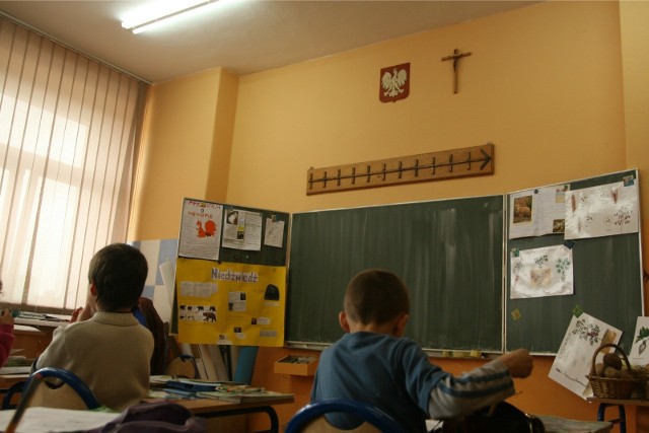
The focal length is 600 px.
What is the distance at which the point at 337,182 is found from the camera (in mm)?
4727

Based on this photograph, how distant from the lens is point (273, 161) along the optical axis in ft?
17.0

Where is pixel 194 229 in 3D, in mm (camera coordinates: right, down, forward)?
(-989, 100, 4574)

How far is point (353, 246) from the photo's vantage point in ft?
14.6

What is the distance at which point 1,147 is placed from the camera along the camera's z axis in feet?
15.1

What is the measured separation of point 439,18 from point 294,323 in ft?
8.31

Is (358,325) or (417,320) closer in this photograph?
(358,325)

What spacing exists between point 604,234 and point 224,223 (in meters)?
2.70

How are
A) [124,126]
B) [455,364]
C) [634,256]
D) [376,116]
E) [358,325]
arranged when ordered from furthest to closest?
[124,126]
[376,116]
[455,364]
[634,256]
[358,325]

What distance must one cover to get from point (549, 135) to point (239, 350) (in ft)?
9.04

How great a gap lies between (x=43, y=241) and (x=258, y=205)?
5.69 ft

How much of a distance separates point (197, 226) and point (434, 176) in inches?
71.5

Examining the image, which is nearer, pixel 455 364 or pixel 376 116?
pixel 455 364

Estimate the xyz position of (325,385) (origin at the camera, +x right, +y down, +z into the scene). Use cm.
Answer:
(0, 45, 159)

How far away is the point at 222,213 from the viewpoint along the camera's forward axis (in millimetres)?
4703

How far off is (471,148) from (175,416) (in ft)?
11.2

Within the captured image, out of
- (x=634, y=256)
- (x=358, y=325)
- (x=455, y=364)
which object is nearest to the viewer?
(x=358, y=325)

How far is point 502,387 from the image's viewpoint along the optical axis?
1339mm

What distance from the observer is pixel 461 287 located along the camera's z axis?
392 cm

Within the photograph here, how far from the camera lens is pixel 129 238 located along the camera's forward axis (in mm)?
5605

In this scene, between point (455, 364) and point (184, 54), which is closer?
point (455, 364)

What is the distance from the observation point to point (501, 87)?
164 inches

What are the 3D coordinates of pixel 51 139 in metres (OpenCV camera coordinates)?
(-2.24, -0.63, 4.93)
